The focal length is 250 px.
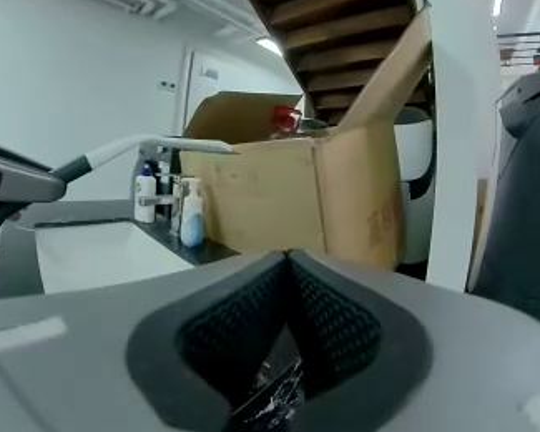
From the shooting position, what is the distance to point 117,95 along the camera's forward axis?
2.16 m

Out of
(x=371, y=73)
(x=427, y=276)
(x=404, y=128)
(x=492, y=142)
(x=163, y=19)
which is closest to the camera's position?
(x=427, y=276)

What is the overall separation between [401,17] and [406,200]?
134.4 centimetres

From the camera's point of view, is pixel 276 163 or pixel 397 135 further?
pixel 397 135

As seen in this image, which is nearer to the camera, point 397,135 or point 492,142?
point 492,142

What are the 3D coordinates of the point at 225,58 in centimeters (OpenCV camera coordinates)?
(-65.2, -207.0, 291.3)

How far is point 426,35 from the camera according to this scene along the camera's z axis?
0.35 metres

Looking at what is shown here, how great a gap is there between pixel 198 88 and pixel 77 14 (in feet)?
5.28

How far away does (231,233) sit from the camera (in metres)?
0.64

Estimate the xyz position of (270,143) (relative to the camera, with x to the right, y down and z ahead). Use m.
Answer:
(-0.001, -0.135, 0.464)

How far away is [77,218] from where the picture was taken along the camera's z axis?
71.7 centimetres

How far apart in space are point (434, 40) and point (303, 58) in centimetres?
195.2

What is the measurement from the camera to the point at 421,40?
0.34 m

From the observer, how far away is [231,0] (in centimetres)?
196.9

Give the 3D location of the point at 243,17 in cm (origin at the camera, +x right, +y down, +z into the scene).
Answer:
(-34.0, -215.3, 219.0)

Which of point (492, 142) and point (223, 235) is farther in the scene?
point (492, 142)

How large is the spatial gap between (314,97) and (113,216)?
227.5 centimetres

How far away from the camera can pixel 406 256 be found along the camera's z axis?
3.938 feet

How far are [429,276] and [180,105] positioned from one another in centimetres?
294.3

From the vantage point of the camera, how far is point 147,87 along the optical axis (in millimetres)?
2349

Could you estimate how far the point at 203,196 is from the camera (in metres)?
0.69

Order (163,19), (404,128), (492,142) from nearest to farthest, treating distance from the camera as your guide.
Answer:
(492,142)
(404,128)
(163,19)

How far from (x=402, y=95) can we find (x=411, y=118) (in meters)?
0.69
